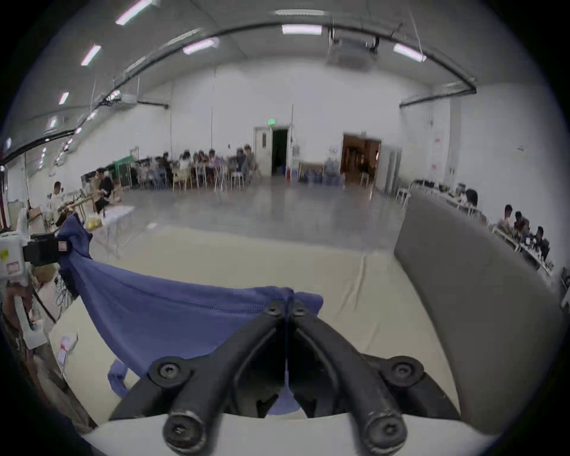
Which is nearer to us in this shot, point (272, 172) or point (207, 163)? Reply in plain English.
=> Point (207, 163) is in front.
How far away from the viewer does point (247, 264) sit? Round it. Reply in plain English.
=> About 3 ft.
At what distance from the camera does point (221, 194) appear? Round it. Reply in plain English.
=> About 15 ft.
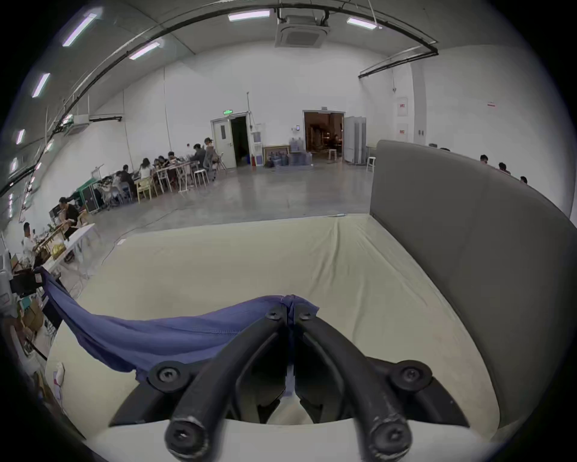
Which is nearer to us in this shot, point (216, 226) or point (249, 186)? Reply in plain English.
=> Point (216, 226) is in front.
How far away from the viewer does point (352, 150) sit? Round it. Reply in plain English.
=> About 19 ft.
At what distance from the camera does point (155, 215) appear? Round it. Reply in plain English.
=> About 9 ft.
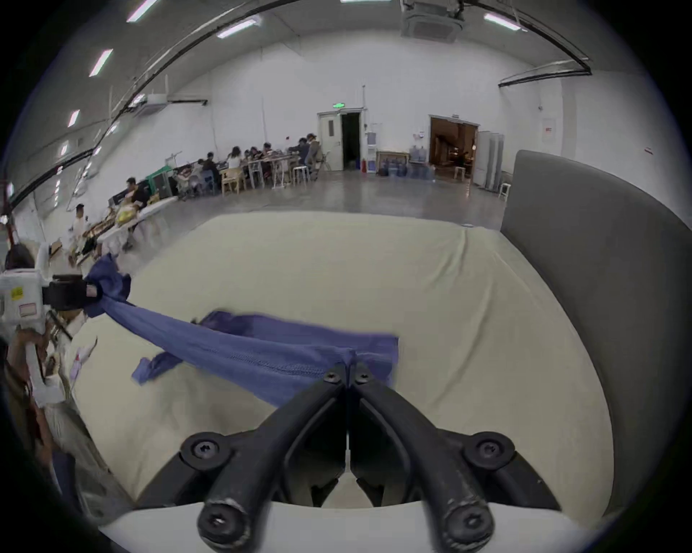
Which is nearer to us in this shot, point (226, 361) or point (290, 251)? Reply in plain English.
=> Point (226, 361) is in front.
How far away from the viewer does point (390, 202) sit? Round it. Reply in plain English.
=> About 11 ft.
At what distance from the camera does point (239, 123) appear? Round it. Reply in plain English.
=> About 18 ft.
